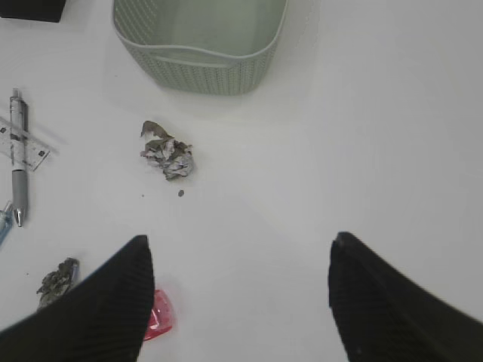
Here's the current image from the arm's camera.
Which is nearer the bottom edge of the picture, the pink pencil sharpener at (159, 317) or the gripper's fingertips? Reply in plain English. The pink pencil sharpener at (159, 317) is nearer the bottom of the picture than the gripper's fingertips.
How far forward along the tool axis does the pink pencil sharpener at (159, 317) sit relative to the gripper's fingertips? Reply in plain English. The approach-axis offset between the TCP and the pink pencil sharpener at (159, 317) is 5.5 inches.
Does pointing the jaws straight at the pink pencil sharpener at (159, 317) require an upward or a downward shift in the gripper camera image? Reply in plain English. To be aimed dead at the pink pencil sharpener at (159, 317), I should move in my camera view down.
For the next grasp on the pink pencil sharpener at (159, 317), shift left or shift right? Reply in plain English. To center on the pink pencil sharpener at (159, 317), the arm must translate left.
